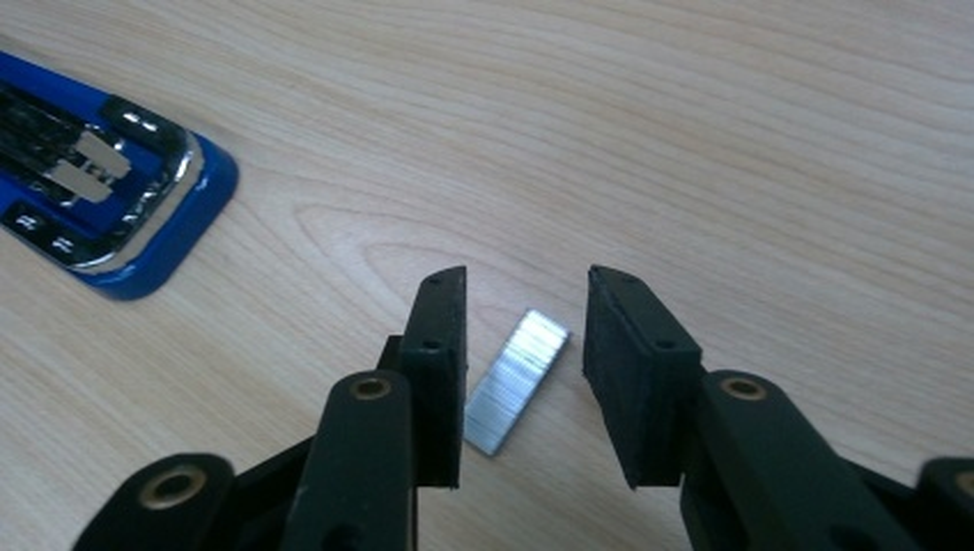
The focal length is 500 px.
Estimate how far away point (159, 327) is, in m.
0.149
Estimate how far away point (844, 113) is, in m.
0.146
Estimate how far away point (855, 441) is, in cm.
11.4
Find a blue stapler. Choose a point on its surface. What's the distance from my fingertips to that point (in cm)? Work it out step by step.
Where the fingertips would meet: at (525, 304), depth: about 11.2 cm
Blue stapler: at (116, 182), depth: about 14.8 cm
Forward = object depth - fingertip depth = 14.8 - 11.2 = 3.6 cm
Right of the fingertips: about -11.9 cm
Down from the fingertips: about -3.4 cm
Straight-line distance = sqrt(forward^2 + right^2 + down^2) = sqrt(3.6^2 + (-11.9)^2 + (-3.4)^2) = 12.9 cm
